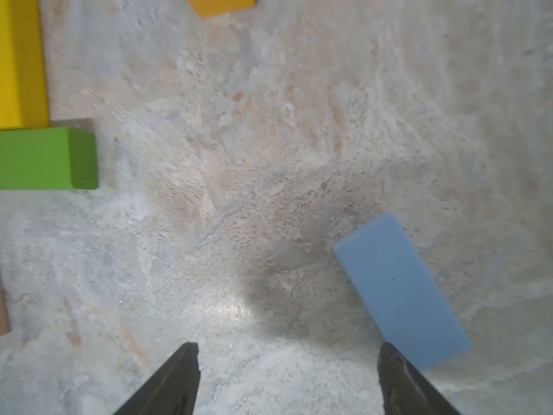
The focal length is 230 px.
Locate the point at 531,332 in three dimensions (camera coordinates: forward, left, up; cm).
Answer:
(9.6, -11.4, -5.2)

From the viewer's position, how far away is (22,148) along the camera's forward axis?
0.436 ft

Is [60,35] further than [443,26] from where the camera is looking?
Yes

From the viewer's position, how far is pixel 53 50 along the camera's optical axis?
14.4 cm

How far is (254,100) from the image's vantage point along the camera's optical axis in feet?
0.390

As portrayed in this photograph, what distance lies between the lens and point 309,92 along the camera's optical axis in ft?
0.371

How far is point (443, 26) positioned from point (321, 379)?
0.164 m

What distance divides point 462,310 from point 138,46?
0.205 meters

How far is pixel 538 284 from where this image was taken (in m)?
0.095

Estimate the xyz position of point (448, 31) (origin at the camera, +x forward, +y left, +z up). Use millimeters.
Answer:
(99, -73, 69)

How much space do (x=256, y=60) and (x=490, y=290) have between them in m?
0.148

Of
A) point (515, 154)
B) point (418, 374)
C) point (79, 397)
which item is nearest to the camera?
point (418, 374)

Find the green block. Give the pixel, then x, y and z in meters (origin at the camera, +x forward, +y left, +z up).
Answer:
(35, 158), at (0.131, 0.129, 0.024)

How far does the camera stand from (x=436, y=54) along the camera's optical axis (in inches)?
3.96

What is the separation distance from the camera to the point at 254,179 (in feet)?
0.397

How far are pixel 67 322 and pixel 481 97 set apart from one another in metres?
0.255

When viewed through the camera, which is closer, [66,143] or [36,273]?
[66,143]

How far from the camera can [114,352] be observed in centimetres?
14.5
